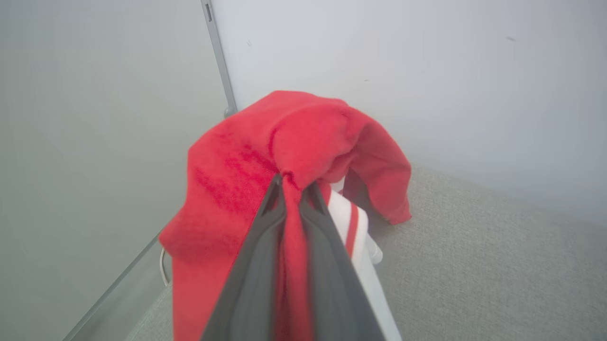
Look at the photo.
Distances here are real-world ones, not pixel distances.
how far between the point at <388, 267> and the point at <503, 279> Straight line: 12.7 centimetres.
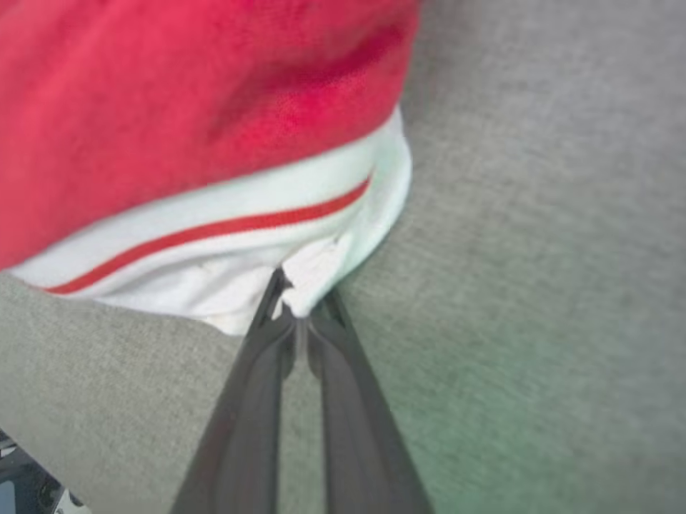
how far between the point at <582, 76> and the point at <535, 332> Straight line: 6.9 centimetres.
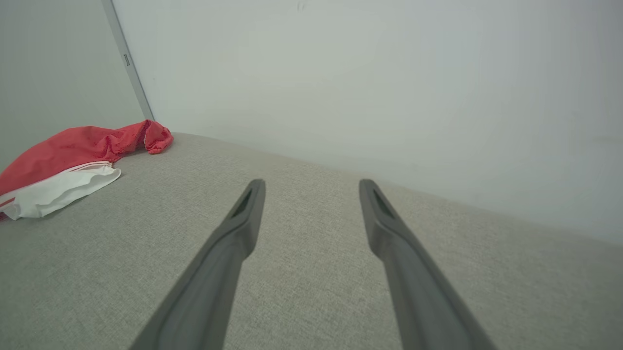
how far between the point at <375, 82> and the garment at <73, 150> Straight line: 58.2 centimetres.
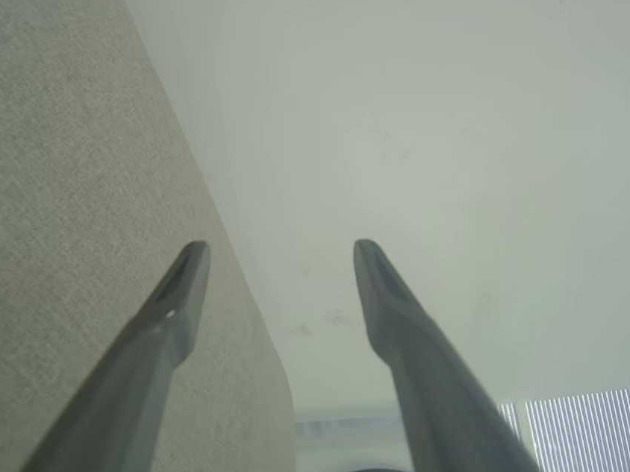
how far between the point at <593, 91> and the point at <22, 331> Straight line: 78.8 centimetres.
